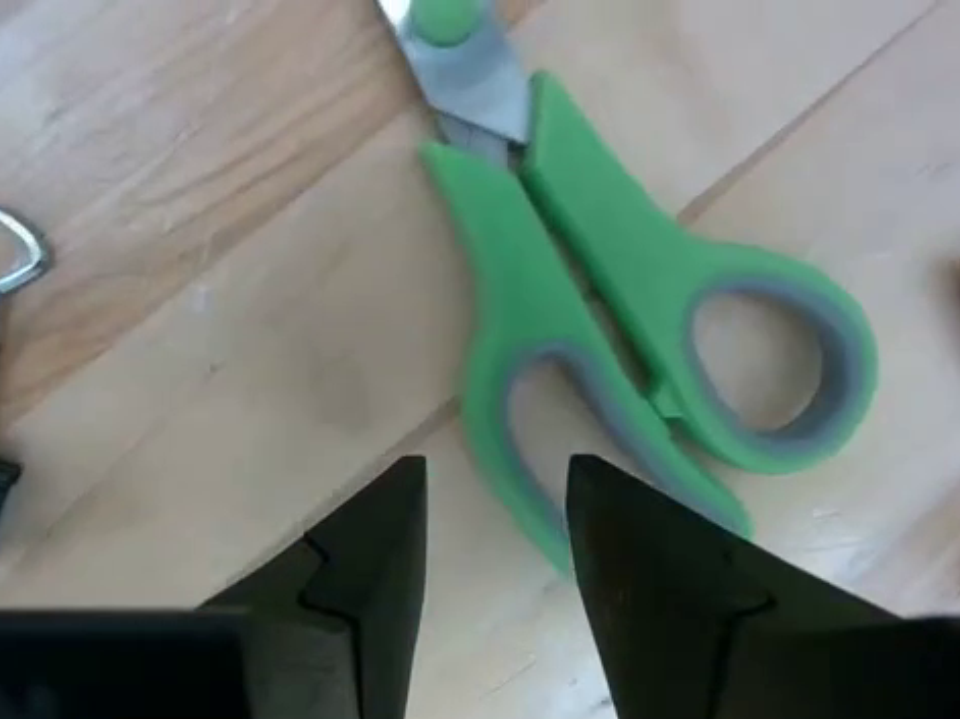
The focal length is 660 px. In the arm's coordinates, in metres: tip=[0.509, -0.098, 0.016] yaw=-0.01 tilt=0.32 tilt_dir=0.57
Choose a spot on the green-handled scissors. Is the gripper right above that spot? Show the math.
Green-handled scissors: at (643, 349)
Going straight down, the gripper lands at: (485, 470)
Offset right in the image ≈ 0.030 m
Offset up in the image ≈ 0.020 m
Image right, in the arm's axes = (cos(yaw), sin(yaw)) = (cos(-0.01), sin(-0.01)) = (1.000, -0.010)
Image up, in the arm's axes = (-sin(yaw), cos(yaw)) = (0.010, 1.000)
Move = offset right × image right + offset up × image up = 0.030 × (1.000, -0.010) + 0.020 × (0.010, 1.000) = (0.030, 0.020) m
Goal = tip + move = (0.509, -0.098) + (0.030, 0.020) = (0.539, -0.078) m
Distance to move = √(0.030² + 0.020²) = 0.036 m
Lined up (within 0.02 m)? 0.036 ≥ 0.02, so no
